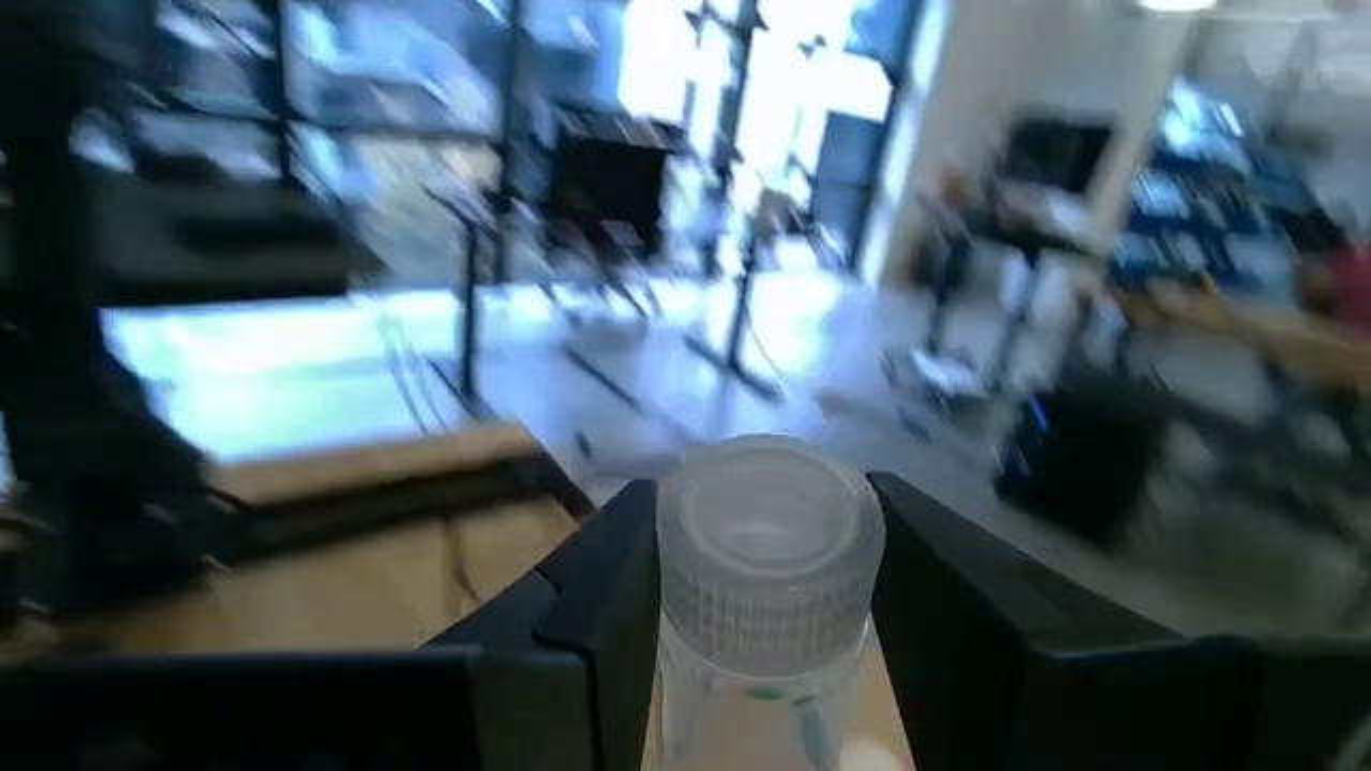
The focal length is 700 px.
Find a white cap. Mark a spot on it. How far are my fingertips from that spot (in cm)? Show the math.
Where the fingertips would meet: pixel (767, 504), depth ≈ 10.9 cm
White cap: pixel (767, 512), depth ≈ 9.7 cm
Ahead = object depth - fingertip depth = 9.7 - 10.9 = -1.2 cm
Right of the fingertips ≈ -0.1 cm
Down from the fingertips ≈ -0.1 cm
Total distance = sqrt(ahead^2 + right^2 + down^2) = sqrt((-1.2)^2 + (-0.1)^2 + (-0.1)^2) = 1.2 cm
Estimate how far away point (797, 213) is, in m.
2.965
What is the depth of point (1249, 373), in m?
2.525
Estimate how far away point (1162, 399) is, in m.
2.543
